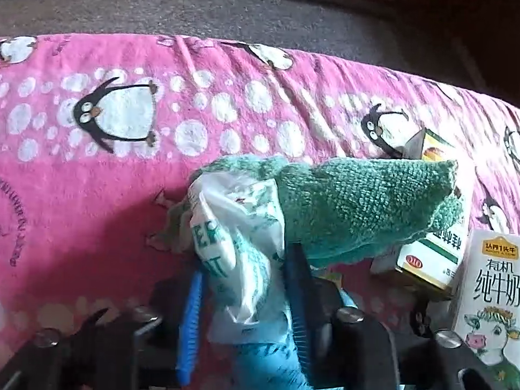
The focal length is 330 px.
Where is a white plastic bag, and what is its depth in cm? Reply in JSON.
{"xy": [236, 215], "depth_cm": 11.3}
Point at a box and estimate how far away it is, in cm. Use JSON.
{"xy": [492, 321], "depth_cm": 11.7}
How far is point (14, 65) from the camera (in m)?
0.18
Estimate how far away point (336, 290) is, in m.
0.09
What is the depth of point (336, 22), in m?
1.14
